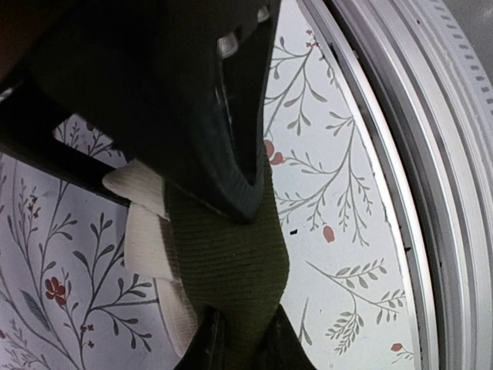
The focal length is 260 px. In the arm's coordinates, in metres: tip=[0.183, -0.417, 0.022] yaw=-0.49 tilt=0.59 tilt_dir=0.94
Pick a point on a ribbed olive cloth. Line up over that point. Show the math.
Ribbed olive cloth: pixel (233, 265)
Spot straight below the gripper: (240, 298)
Gap right in the picture ~ -0.005 m
Gap up in the picture ~ 0.024 m
Picture right, in the arm's axes = (cos(yaw), sin(yaw)) = (cos(-0.49), sin(-0.49)) = (0.882, -0.471)
Picture up, in the arm's axes = (-sin(yaw), cos(yaw)) = (0.471, 0.882)
Move = gap right * picture right + gap up * picture up = -0.005 * (0.882, -0.471) + 0.024 * (0.471, 0.882) = (0.007, 0.024) m
Goal = tip + move = (0.183, -0.417) + (0.007, 0.024) = (0.190, -0.393) m
Length of the move = sqrt(0.007**2 + 0.024**2) = 0.025 m
Lined up before moving (within 0.02 m)? 0.025 >= 0.02, so no
